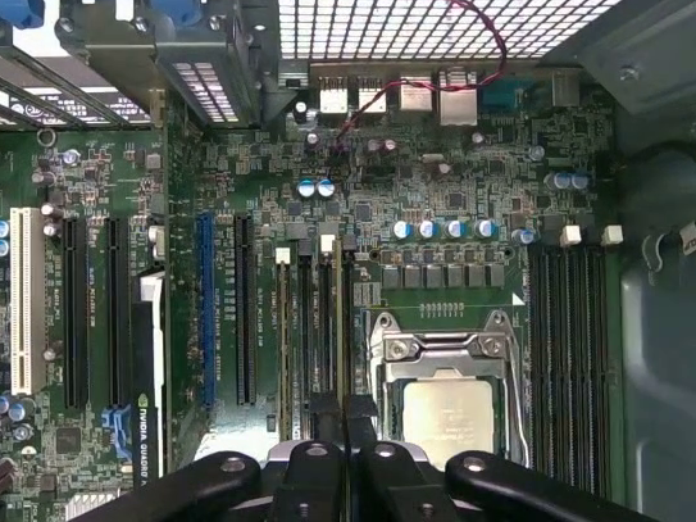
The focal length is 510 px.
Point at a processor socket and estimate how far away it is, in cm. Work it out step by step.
Pixel: (450, 399)
Opposite edges: (372, 392), (523, 385)
Size in pixels = √((523 − 372)² + (392 − 385)²) = 151 px
Actual size ≈ 7.5 cm
Distance = focal length × actual size / size in pixels = 510 × 7.5 / 151 = 25.3 cm
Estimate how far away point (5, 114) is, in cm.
21.8
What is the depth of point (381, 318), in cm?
24.8
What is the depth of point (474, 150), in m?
0.252
